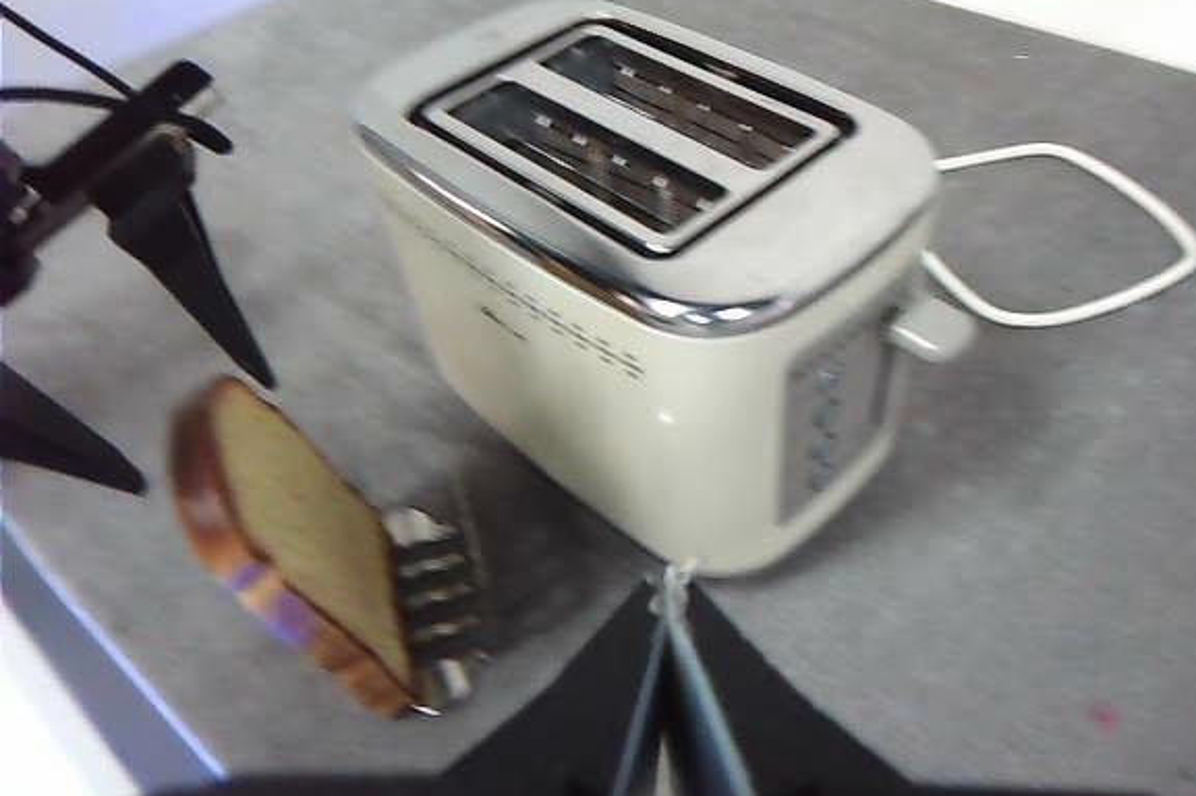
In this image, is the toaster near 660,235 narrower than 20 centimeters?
No.
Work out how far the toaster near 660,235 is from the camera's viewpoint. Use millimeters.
Roughly 338 millimeters.
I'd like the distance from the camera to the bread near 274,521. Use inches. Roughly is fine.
Looks like 13 inches.
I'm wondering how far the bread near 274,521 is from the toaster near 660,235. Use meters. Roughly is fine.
Around 0.17 meters, point to point.
